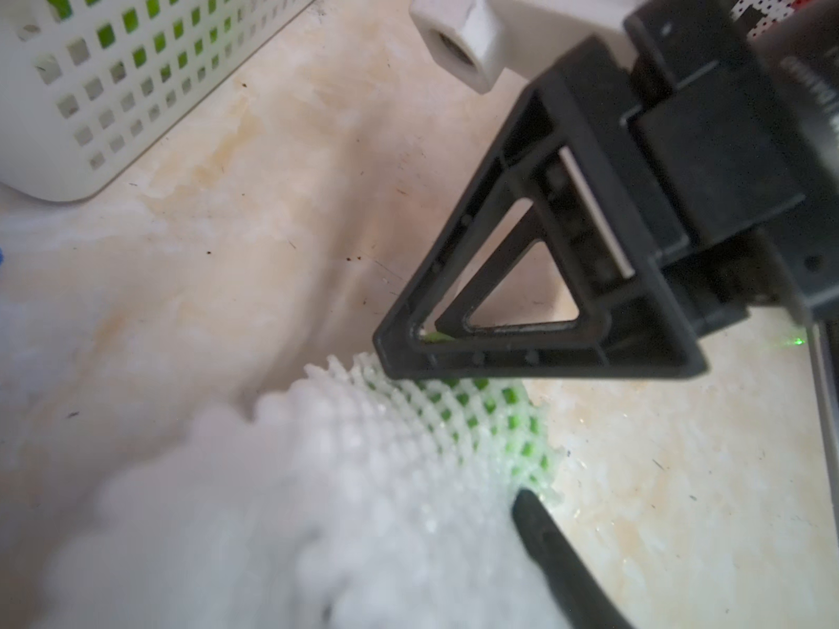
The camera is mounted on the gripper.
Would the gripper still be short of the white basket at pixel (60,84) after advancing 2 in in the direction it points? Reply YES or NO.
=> YES
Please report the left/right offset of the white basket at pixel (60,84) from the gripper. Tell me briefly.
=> From here, 4.7 in to the left.
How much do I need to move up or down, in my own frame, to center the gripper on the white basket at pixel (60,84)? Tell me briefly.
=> It's 3.8 in up.
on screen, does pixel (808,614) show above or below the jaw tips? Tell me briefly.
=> Pixel (808,614) appears below the jaw tips in the frame.
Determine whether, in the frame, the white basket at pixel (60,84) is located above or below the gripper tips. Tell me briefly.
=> The white basket at pixel (60,84) appears above the gripper tips in the frame.
